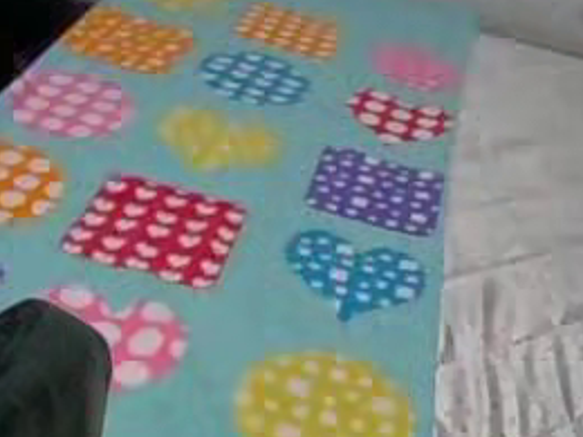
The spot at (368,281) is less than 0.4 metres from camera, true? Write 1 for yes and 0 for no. 0
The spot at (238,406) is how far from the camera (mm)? About 635 millimetres.
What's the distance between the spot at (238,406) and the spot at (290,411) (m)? approx 0.037 metres
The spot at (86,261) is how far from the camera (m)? About 0.744 metres.
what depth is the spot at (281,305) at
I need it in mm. The spot at (281,305) sits about 741 millimetres away.
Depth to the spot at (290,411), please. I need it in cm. About 64.1 centimetres from the camera.
